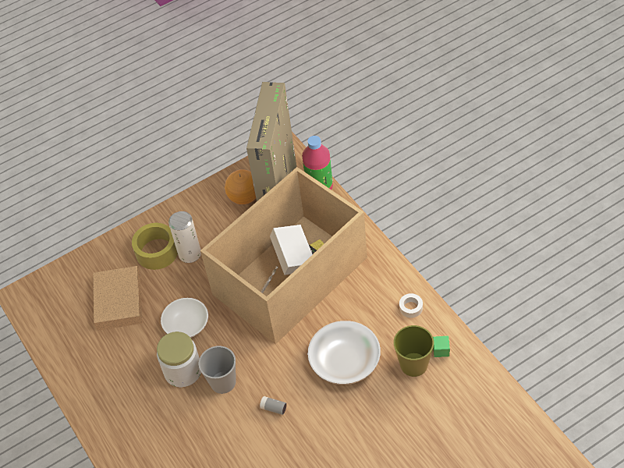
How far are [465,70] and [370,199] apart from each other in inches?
27.32

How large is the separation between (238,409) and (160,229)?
49.5 centimetres

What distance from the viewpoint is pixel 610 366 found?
3.331 metres

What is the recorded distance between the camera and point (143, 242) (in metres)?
2.588

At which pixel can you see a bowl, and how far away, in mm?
[344,352], 2375 mm

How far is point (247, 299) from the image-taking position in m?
2.349

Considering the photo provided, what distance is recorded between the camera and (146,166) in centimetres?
396.1

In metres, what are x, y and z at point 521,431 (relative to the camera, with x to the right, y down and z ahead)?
(0.422, 0.399, 2.236)

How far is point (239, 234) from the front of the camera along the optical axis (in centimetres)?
243.0

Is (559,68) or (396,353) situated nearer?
(396,353)

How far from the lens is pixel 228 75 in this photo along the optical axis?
420.2 cm

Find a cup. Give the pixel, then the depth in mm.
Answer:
[218,368], 2362 mm

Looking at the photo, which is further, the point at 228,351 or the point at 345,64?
the point at 345,64

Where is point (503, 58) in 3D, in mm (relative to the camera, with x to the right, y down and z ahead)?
(714, -653, 4135)

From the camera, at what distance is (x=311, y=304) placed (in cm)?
243.5

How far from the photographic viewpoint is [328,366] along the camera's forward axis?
2357 mm

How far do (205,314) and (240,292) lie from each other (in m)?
0.133

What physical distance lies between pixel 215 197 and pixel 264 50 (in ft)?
5.634
